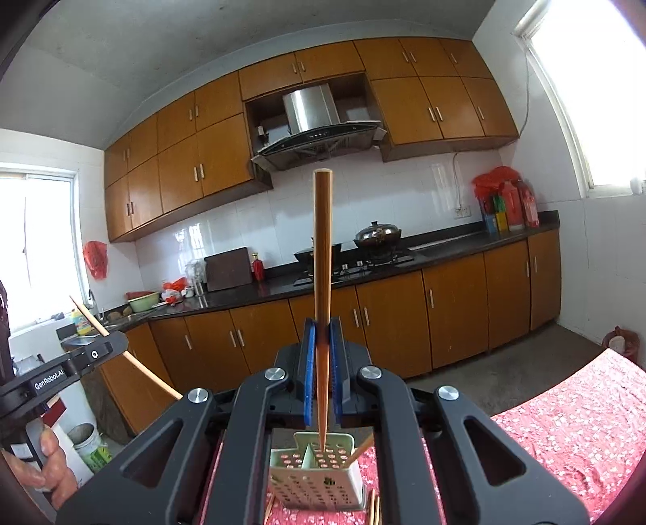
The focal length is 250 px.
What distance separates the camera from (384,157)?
1737 millimetres

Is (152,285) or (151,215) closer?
(151,215)

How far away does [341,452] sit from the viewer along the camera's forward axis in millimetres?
252

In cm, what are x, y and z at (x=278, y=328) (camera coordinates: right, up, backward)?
(-26.1, -38.9, -142.3)

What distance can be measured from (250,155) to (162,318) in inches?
51.82

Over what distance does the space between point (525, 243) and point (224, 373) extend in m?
2.194

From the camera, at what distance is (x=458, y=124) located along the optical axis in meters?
1.371

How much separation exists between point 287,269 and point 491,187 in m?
1.750

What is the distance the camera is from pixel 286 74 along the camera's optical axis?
143.0 cm

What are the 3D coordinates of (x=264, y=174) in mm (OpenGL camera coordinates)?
(-433, 655, -1737)

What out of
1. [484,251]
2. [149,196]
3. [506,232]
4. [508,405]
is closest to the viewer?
[508,405]

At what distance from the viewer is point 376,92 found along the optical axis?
55.13 inches

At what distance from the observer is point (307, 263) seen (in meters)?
1.606

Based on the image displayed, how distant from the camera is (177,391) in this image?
62.90 inches

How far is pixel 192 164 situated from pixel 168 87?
1087 millimetres

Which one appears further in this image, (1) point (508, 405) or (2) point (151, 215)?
(2) point (151, 215)

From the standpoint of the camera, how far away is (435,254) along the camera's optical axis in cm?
141.3
